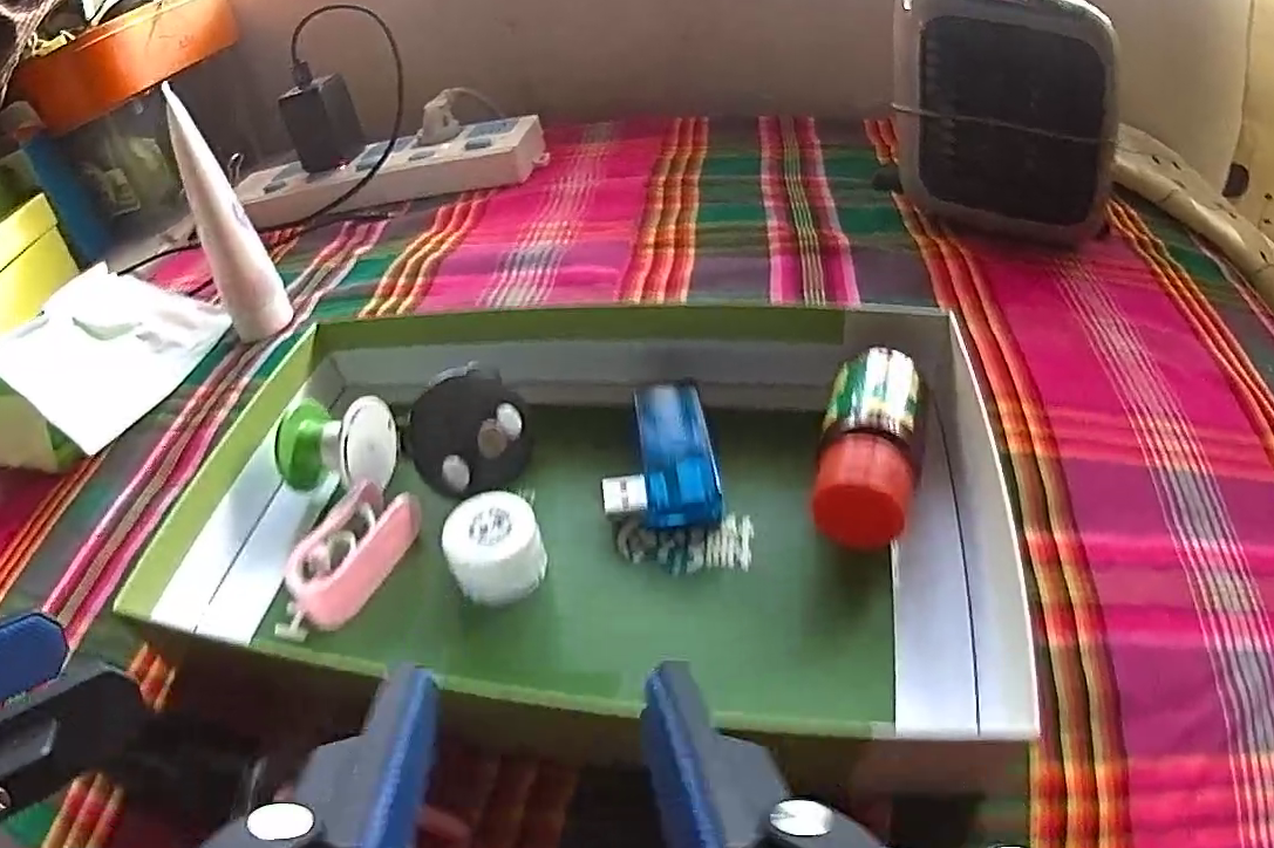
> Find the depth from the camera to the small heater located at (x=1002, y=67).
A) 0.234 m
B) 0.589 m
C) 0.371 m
A
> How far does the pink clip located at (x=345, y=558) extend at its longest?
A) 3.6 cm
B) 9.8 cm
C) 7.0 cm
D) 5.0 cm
D
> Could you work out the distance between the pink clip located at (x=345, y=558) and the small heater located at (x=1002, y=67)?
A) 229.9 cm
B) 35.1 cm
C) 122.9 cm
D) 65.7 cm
B
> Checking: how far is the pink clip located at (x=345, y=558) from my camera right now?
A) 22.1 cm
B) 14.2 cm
A
